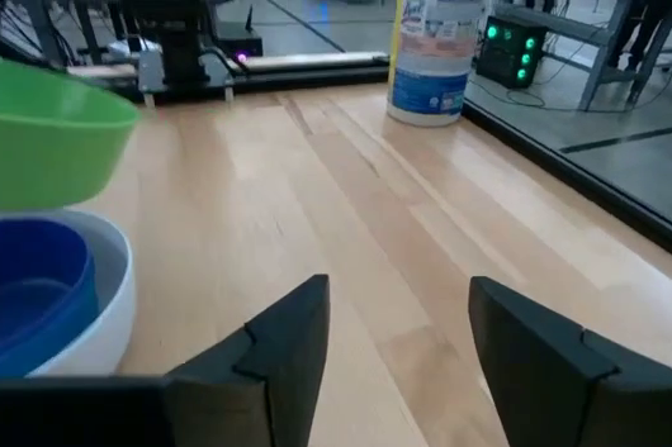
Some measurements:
**State the up/down offset of the green bowl near x=47, y=125 from the gripper's pointing line in the gripper's frame. (in centimeters) A rough figure will do. Write numbers in words.**
up by four centimetres

**tcp to the blue bowl near x=28, y=262 along the approach axis, how far
(in centimeters) A rough figure will do. Write numbers in words.**
fourteen centimetres

**How much left-right adjustment before the fingers are lined up with the white bowl near x=90, y=357? (in centimeters) A rough figure will do. Write numbers in words.**
left by fourteen centimetres

**Estimate how far the green bowl near x=47, y=125 sits to the left or right of the gripper tips. (in centimeters) A rough figure will do. Write numbers in words.**
left by fourteen centimetres

**How far does the blue bowl near x=28, y=262 sit to either side of the jaws? (in centimeters) A rough figure will do. Write numbers in words.**
left by twenty-three centimetres

**Still short of the white bowl near x=90, y=357 after the jaws advance 10 centimetres straight ahead? (Y/N)**
N

